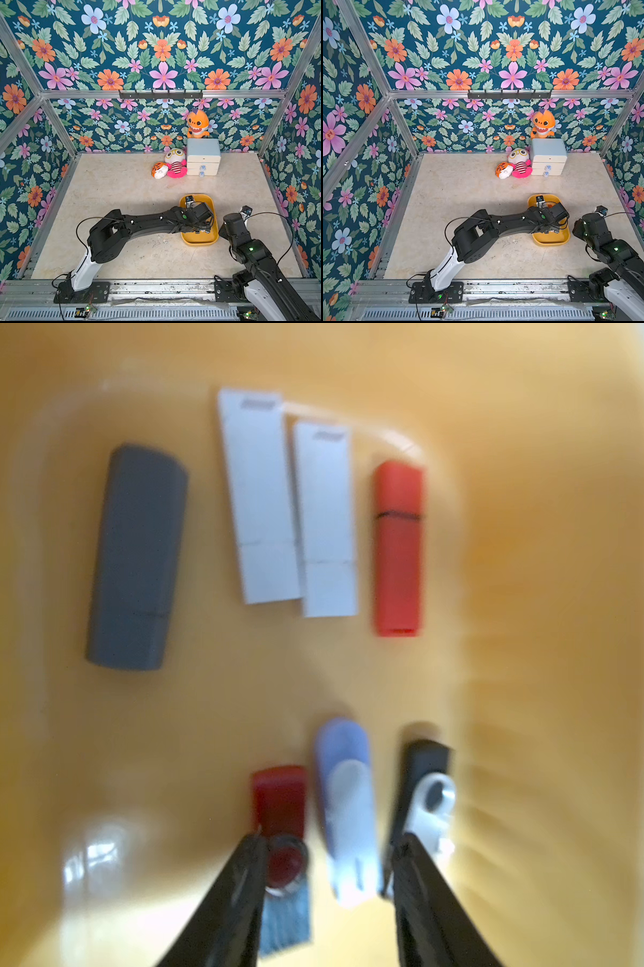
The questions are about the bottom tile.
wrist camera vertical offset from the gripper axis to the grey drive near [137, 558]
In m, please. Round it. 0.06 metres up
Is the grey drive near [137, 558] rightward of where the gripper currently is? nope
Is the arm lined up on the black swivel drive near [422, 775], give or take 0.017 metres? nope
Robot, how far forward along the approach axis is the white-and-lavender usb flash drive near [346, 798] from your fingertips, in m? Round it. 0.02 metres
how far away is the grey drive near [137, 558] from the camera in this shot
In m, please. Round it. 0.09 metres
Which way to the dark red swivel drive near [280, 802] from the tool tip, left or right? left
